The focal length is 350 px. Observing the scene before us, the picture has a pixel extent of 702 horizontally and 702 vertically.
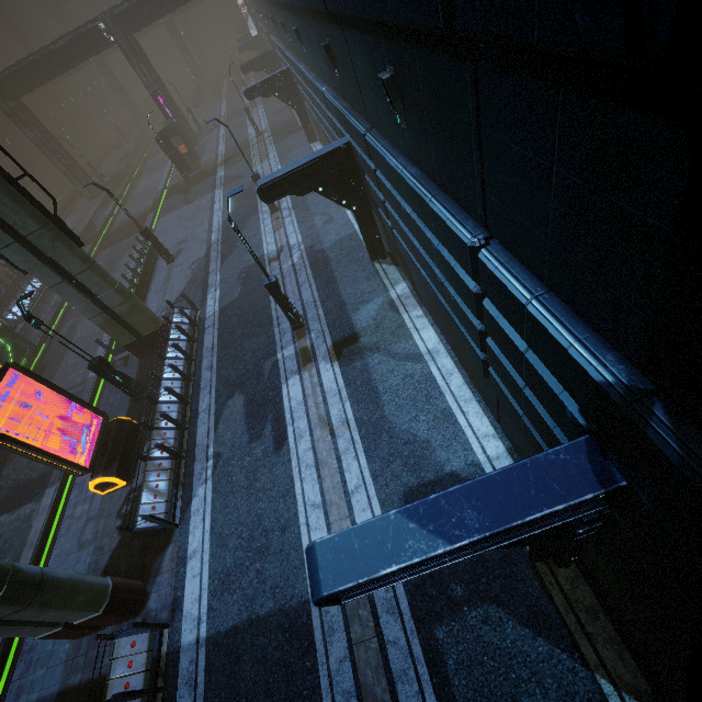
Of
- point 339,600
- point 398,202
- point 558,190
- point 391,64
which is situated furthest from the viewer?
point 398,202

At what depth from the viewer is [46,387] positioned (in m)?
11.6

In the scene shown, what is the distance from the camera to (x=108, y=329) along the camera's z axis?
604 inches

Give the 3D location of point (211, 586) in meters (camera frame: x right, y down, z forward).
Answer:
(-3.69, 6.21, 9.27)

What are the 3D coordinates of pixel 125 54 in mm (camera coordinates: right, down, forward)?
(-21915, -28846, 34125)

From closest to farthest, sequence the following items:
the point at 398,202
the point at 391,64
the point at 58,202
the point at 391,64
the point at 398,202
the point at 58,202

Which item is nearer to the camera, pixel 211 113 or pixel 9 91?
pixel 9 91

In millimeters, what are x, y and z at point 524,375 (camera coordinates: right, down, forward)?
(2546, 361, 5141)

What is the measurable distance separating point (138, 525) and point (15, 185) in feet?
37.6

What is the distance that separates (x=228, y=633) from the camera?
8.44 metres

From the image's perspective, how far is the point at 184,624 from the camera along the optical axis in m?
8.90

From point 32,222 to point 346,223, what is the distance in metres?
12.6

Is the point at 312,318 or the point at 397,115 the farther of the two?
the point at 312,318

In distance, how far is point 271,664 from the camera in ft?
25.5

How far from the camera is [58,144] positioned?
39562mm

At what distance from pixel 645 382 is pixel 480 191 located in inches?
113

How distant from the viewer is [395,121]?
6.73m

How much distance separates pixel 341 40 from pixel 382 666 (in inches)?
535

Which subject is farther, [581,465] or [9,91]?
[9,91]

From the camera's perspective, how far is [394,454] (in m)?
9.76

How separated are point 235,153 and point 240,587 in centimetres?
3586

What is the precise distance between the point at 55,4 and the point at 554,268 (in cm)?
9648

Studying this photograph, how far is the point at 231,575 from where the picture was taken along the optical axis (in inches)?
364
